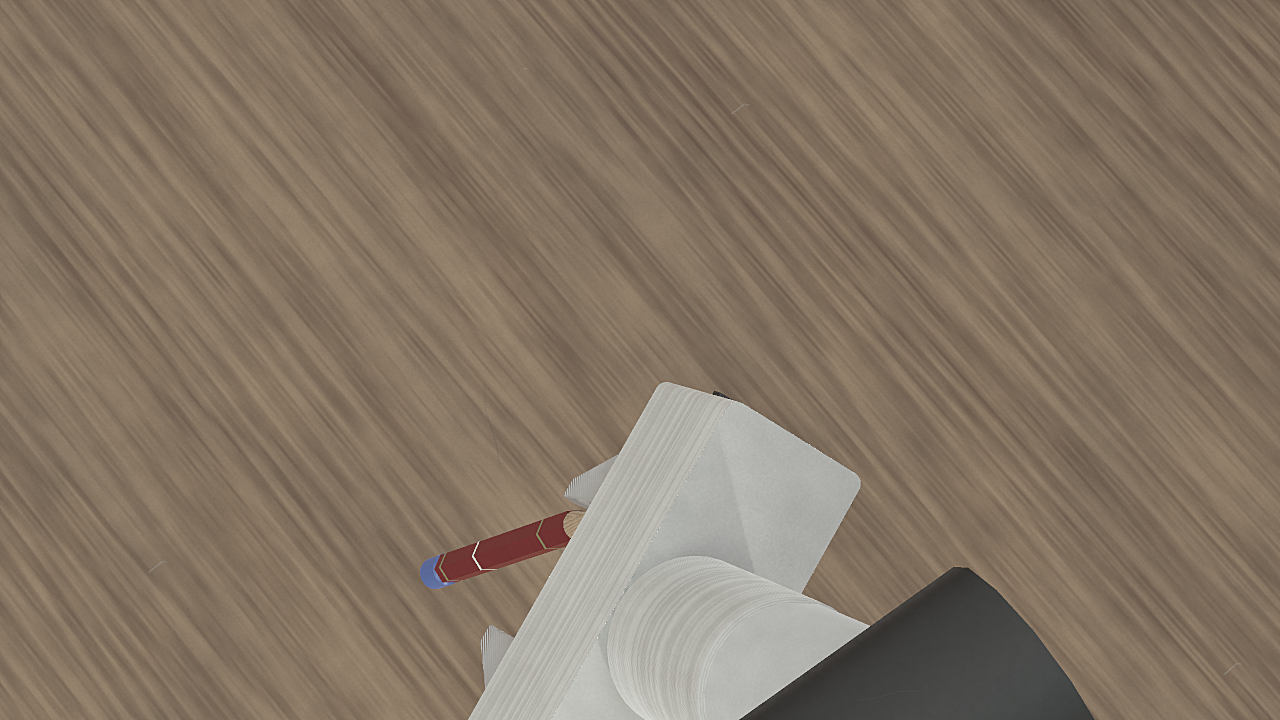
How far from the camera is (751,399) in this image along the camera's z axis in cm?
124.1

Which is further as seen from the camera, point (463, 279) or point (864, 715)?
point (463, 279)

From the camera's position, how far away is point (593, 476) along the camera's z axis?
2.804ft

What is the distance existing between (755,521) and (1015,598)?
47.1cm

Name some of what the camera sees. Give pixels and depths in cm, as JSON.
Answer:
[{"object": "pencil", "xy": [501, 550], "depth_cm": 90.4}]

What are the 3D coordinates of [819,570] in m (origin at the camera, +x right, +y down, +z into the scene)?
(0.075, 0.088, 1.222)

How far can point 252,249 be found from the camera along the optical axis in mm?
1257

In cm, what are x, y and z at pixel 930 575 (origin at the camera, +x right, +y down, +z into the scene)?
(12.1, 9.0, 122.2)

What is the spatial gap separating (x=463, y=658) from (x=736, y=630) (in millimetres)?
531

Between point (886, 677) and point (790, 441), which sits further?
point (790, 441)

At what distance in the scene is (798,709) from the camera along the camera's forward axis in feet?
2.04

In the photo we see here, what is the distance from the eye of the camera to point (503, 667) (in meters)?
0.80

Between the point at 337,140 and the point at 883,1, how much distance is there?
24.7 cm

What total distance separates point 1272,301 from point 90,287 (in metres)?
0.51

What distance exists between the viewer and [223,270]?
1254 mm

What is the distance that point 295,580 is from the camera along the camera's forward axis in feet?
4.00

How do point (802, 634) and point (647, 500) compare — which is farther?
point (647, 500)

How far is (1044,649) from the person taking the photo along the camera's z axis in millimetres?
613
